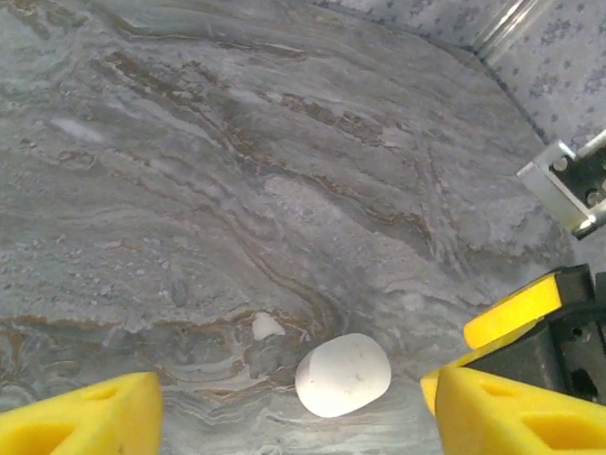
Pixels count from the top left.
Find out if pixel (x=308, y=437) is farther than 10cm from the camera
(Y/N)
Y
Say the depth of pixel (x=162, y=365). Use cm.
About 23.0cm
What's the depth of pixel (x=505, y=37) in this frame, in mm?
About 807mm
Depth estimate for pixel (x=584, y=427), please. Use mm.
About 69mm
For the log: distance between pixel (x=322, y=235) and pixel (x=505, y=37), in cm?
About 68.3cm
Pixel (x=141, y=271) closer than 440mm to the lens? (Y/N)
Y
